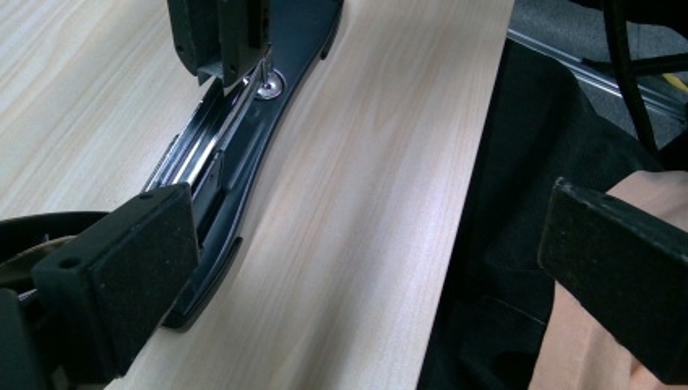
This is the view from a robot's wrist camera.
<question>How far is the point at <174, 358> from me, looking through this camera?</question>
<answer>The camera is 0.161 meters from the point at <174, 358>.</answer>
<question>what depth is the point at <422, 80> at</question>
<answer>The depth is 0.239 meters.</answer>
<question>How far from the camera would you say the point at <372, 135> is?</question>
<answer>I'd say 0.218 meters.</answer>
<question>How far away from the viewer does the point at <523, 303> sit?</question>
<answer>0.207 meters or so.</answer>
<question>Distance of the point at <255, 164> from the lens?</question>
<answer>The point at <255, 164> sits about 0.185 meters away.</answer>
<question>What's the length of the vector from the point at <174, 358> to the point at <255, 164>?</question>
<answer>Roughly 0.099 meters in a straight line.</answer>
